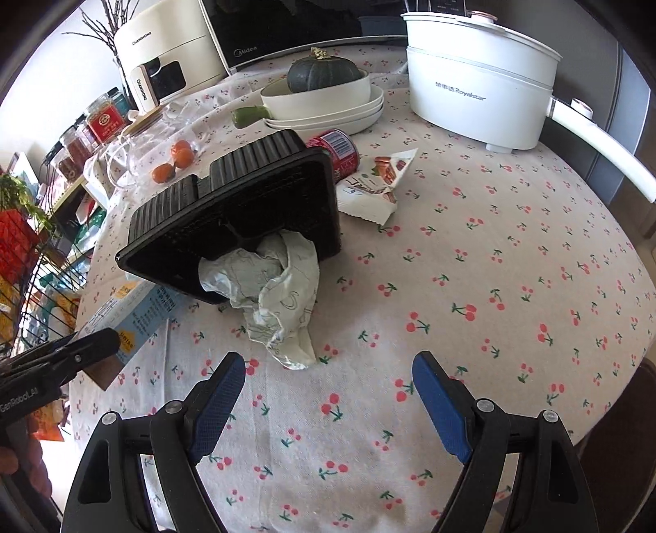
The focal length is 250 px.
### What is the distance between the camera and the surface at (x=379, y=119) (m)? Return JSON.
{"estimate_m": 0.309}

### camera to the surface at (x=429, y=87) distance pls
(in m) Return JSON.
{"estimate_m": 0.228}

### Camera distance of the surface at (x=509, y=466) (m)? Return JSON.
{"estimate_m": 0.091}

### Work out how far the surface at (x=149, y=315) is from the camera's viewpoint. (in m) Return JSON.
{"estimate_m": 0.156}

